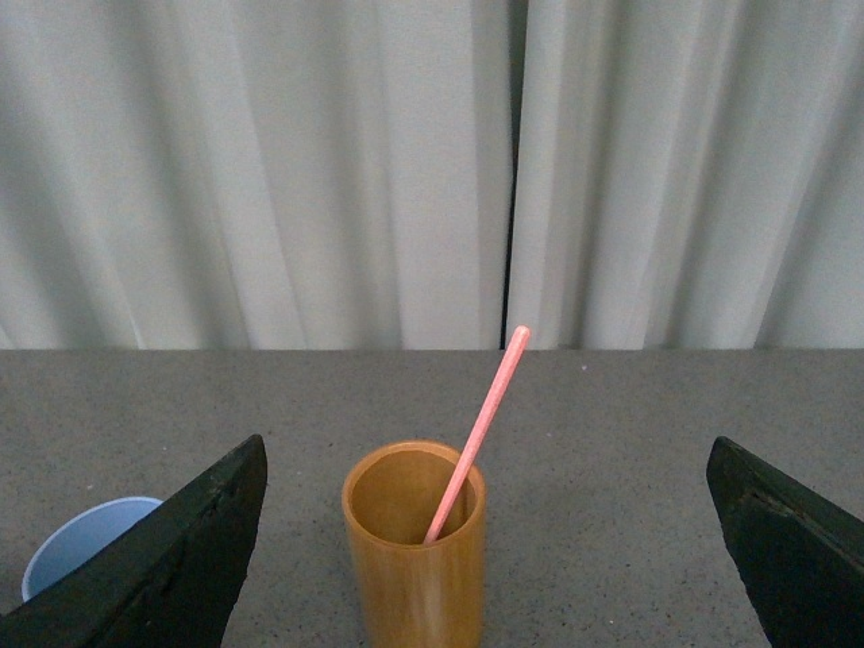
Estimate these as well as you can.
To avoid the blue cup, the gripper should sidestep right.
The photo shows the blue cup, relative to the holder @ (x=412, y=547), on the left.
